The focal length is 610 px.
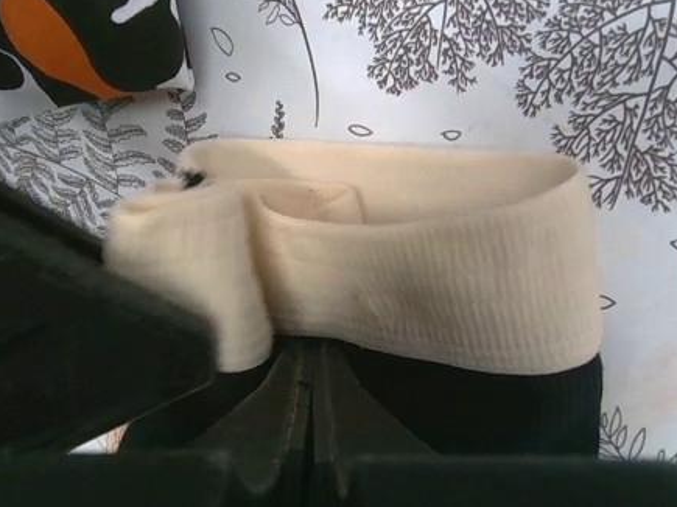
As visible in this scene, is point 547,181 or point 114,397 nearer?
point 114,397

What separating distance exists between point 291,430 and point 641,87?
8.8cm

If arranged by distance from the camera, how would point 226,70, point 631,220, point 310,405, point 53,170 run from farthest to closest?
point 53,170, point 226,70, point 631,220, point 310,405

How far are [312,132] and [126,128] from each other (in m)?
0.060

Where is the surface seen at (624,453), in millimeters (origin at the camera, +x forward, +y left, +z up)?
(128, -60, -42)

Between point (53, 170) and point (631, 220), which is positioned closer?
point (631, 220)

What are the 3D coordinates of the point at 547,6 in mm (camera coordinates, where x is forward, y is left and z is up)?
(119, -40, 47)

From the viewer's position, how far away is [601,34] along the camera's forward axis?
0.116m

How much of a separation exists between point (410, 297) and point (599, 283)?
40 mm

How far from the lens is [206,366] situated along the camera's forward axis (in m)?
0.111

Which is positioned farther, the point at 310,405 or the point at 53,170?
the point at 53,170

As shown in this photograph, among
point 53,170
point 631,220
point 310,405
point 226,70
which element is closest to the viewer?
point 310,405

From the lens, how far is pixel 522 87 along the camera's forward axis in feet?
0.406

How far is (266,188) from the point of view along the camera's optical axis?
0.464ft

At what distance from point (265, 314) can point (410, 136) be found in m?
0.050

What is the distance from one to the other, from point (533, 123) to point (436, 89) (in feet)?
0.070

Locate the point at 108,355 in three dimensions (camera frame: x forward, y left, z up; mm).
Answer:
(95, 37, -16)

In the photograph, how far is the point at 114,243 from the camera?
0.323 feet

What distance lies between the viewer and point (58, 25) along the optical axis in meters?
0.131

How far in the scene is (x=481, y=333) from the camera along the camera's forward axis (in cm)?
11.1

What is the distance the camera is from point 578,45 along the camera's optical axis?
118 mm

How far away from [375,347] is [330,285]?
16 millimetres

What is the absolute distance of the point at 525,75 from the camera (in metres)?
0.123
